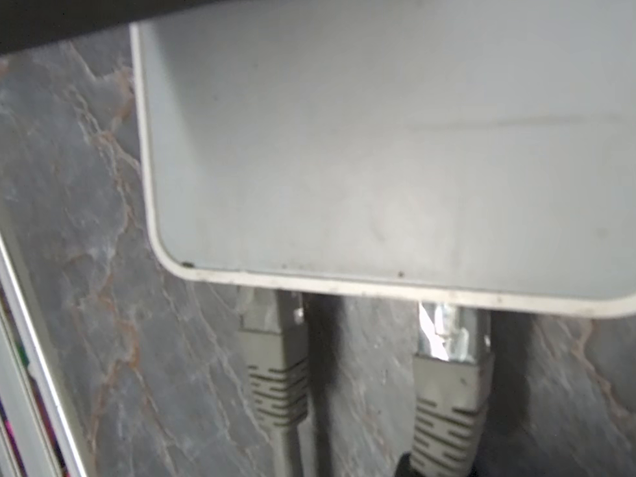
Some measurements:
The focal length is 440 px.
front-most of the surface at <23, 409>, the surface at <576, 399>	the surface at <576, 399>
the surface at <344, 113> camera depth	3.0 in
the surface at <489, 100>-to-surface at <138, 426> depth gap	4.0 in
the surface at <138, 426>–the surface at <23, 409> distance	3.0 in
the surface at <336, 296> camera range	4.3 in
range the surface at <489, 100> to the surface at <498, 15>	0.4 in
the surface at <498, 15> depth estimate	2.3 in
